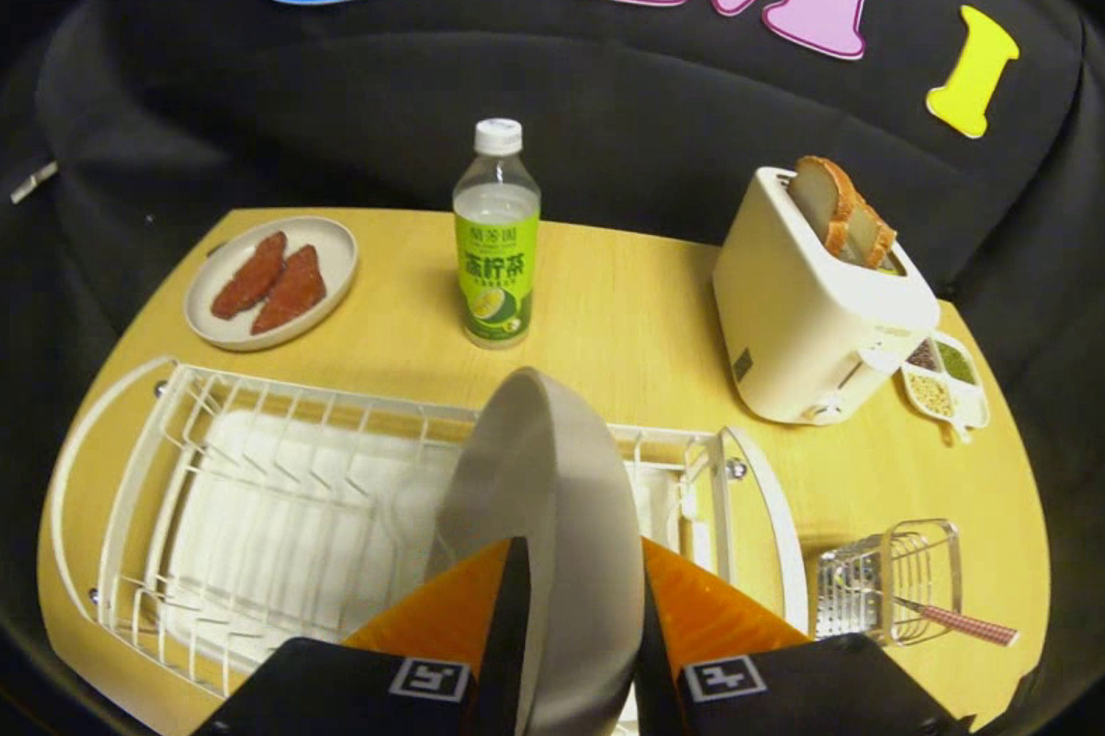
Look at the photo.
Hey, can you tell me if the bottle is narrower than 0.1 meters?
yes

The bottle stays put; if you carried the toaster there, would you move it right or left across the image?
left

